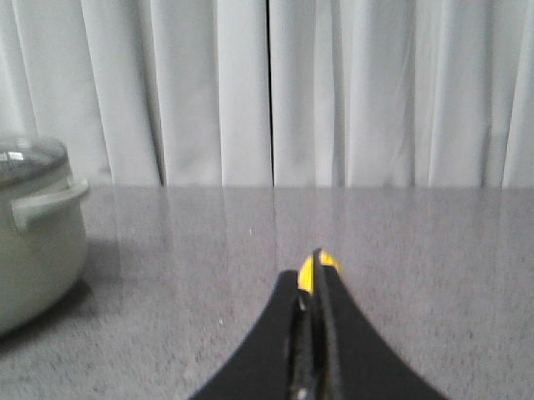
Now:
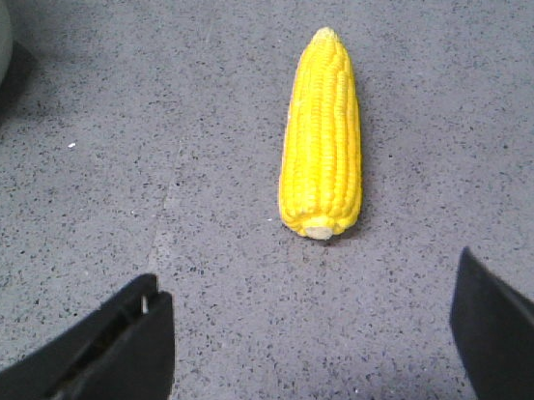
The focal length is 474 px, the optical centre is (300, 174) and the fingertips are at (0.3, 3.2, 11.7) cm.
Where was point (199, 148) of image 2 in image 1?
[217, 337]
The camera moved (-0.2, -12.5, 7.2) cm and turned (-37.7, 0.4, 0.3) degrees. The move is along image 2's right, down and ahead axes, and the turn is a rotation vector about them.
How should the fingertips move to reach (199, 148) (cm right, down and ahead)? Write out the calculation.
In image 1: (217, 337)
Lens distortion: small
With the camera's turn undone = (217, 337) rotated by (37.7, -0.4, -0.3) degrees = (214, 14)
Shift in y = 14 − 148 = -134 px
Pixels from centre = 14 − 174 = -160 px
Depth = (focal length × move down − pixels from centre × move ahead) / shift = (474 × (-12.5) − (-160) × 7.2) / (-134) = (-5925 − (-1152)) / (-134) = -4773 / (-134) = 35.6 cm
Right of the camera = (x − centre x) × depth / focal length = (199 − 300) × 35.6 / 474 = -7.6 cm
Down from the camera = (y − centre y) × depth / focal length = (148 − 174) × 35.6 / 474 = -2.0 cm
Offset = (right, down, depth) − fingertips = (-7.6, -2.0, 35.6) − (0.3, 3.2, 11.7) = (-7.9, -5.2, 23.9) cm
Is that point where the fingertips would close? no
